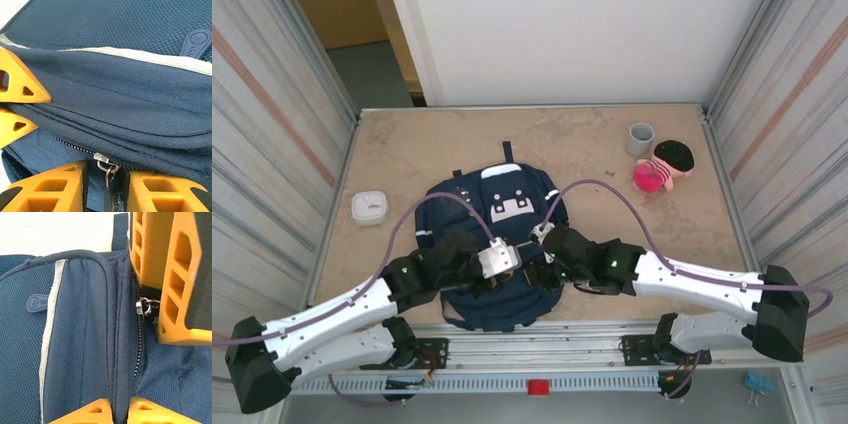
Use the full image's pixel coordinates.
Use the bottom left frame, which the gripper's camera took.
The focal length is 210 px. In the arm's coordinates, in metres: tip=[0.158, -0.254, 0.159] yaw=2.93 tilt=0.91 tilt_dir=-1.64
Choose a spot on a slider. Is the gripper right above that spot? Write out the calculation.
Slider: pixel (146, 304)
Where the gripper would land: (119, 407)
Offset right in the image ≈ 0.014 m
Offset up in the image ≈ 0.047 m
Image right, in the arm's axes = (cos(yaw), sin(yaw)) = (cos(2.93), sin(2.93)) = (-0.978, 0.210)
Image up, in the arm's axes = (-sin(yaw), cos(yaw)) = (-0.210, -0.978)
Move = offset right * image right + offset up * image up = 0.014 * (-0.978, 0.210) + 0.047 * (-0.210, -0.978) = (-0.024, -0.043) m
Goal = tip + move = (0.158, -0.254) + (-0.024, -0.043) = (0.134, -0.297) m
Length of the move = sqrt((-0.024)^2 + (-0.043)^2) = 0.049 m
Lined up (within 0.02 m)? 0.049 >= 0.02, so no
